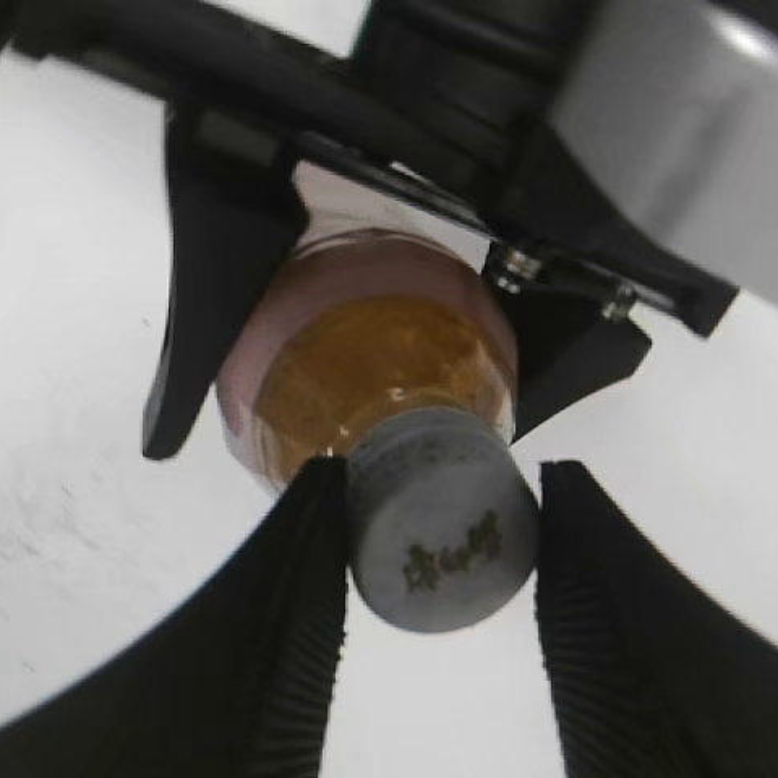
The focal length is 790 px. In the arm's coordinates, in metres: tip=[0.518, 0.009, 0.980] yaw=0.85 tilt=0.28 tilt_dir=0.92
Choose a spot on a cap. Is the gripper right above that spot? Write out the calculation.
Cap: pixel (444, 522)
Where the gripper would land: (446, 526)
Gap right in the picture ≈ -0.004 m
Gap up in the picture ≈ 0.009 m
Picture right, in the arm's axes = (cos(yaw), sin(yaw)) = (cos(0.85), sin(0.85)) = (0.660, 0.751)
Picture up, in the arm's axes = (-sin(yaw), cos(yaw)) = (-0.751, 0.660)
Move = gap right × picture right + gap up × picture up = -0.004 × (0.660, 0.751) + 0.009 × (-0.751, 0.660) = (-0.009, 0.003) m
Target = tip + move = (0.518, 0.009) + (-0.009, 0.003) = (0.509, 0.012) m
Length of the move = √((-0.009)² + 0.003²) = 0.009 m
Lined up (within 0.02 m)? 0.009 < 0.02, so yes
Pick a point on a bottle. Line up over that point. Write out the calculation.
Bottle: pixel (373, 357)
Where the gripper would land: (446, 526)
Gap right in the picture ≈ -0.007 m
Gap up in the picture ≈ 0.020 m
Picture right, in the arm's axes = (cos(yaw), sin(yaw)) = (cos(0.85), sin(0.85)) = (0.660, 0.751)
Picture up, in the arm's axes = (-sin(yaw), cos(yaw)) = (-0.751, 0.660)
Move = gap right × picture right + gap up × picture up = -0.007 × (0.660, 0.751) + 0.020 × (-0.751, 0.660) = (-0.020, 0.008) m
Target = tip + move = (0.518, 0.009) + (-0.020, 0.008) = (0.498, 0.017) m
Length of the move = √((-0.020)² + 0.008²) = 0.022 m
Lined up before the move (within 0.02 m)? 0.022 ≥ 0.02, so no
